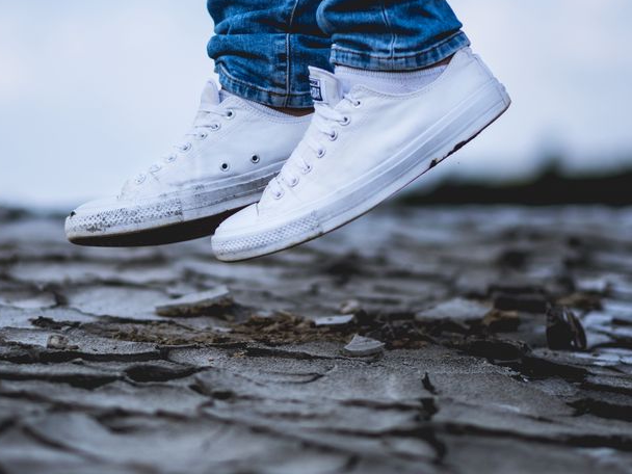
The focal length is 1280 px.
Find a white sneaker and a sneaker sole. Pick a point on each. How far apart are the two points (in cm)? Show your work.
White sneaker: at (362, 155), depth ≈ 105.9 cm
Sneaker sole: at (401, 179), depth ≈ 106.0 cm
Offset in the image plane ≈ 3.9 cm
Depth offset = 106.0 − 105.9 = 0.1 cm
Straight-line distance = √(offset in the image plane² + depth offset²) = √(3.9² + 0.1²) = 3.9 cm
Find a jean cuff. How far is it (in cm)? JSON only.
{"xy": [399, 57], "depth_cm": 105.7}
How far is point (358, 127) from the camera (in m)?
1.062
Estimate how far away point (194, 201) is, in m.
1.132
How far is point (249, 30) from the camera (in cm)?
114.9
